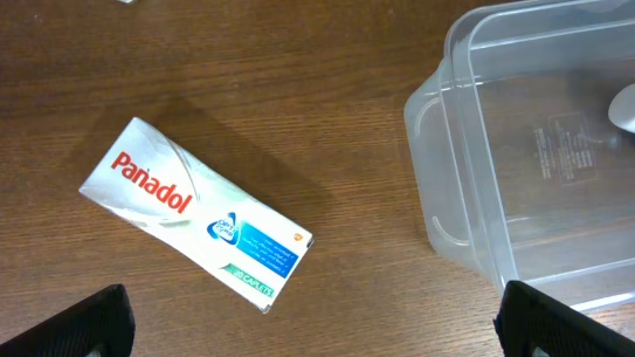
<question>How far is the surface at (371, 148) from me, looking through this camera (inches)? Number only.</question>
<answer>9.8</answer>
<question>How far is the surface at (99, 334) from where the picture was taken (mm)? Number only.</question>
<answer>82</answer>
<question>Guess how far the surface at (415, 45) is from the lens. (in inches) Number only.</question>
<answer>10.2</answer>
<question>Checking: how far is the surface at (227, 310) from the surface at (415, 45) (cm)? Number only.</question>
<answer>21.2</answer>
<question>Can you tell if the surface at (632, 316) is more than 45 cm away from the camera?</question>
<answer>no</answer>
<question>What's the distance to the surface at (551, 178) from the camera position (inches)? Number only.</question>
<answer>10.2</answer>
